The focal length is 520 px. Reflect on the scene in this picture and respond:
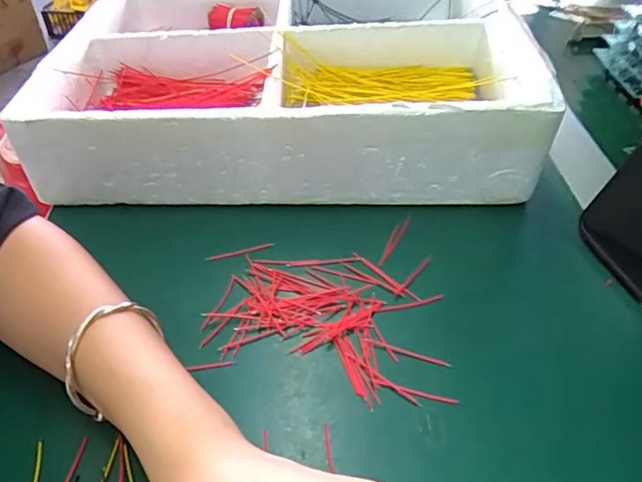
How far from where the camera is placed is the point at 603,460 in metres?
0.259

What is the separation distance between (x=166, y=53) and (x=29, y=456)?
1.180 ft

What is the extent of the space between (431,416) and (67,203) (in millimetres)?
306

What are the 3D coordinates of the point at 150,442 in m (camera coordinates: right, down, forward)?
(-0.071, 0.084, 0.208)

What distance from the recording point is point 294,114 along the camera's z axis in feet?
1.117

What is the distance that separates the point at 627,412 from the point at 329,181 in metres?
0.218

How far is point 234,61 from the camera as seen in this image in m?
0.452

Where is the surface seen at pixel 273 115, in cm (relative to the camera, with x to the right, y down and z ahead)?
(-3.2, -8.2, 34.0)

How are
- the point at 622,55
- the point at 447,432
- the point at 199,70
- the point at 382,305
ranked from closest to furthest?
the point at 447,432, the point at 382,305, the point at 199,70, the point at 622,55

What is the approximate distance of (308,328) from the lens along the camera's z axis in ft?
1.020

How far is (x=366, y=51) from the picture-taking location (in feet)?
1.580

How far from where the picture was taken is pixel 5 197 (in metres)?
0.284

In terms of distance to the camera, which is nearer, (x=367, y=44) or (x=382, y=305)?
(x=382, y=305)

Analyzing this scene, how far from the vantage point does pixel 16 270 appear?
0.835 feet

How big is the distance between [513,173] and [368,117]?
0.109 m

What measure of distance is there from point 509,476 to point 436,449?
33 millimetres

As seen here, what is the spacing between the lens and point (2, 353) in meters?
0.280

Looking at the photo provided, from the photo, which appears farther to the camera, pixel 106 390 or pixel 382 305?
pixel 382 305

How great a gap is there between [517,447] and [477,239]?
0.480 feet

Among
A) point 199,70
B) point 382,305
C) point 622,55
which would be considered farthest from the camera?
point 622,55

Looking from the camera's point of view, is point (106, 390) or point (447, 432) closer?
point (106, 390)

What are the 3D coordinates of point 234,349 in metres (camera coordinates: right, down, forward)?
(-0.051, 0.063, 0.298)

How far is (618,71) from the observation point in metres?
0.545
